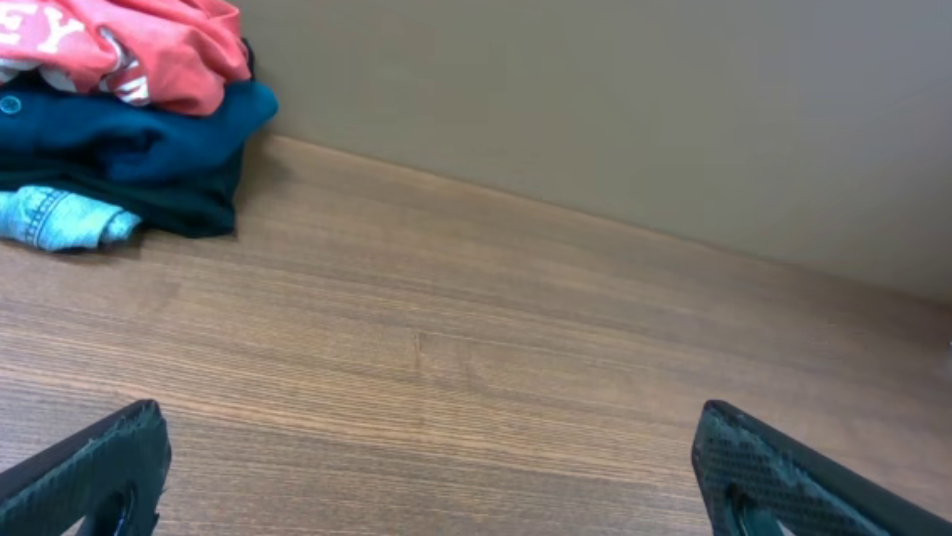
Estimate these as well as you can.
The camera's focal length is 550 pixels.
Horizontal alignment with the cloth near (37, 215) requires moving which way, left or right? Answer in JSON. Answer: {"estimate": "left"}
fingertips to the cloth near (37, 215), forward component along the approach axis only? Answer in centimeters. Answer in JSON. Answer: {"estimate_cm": 23.5}
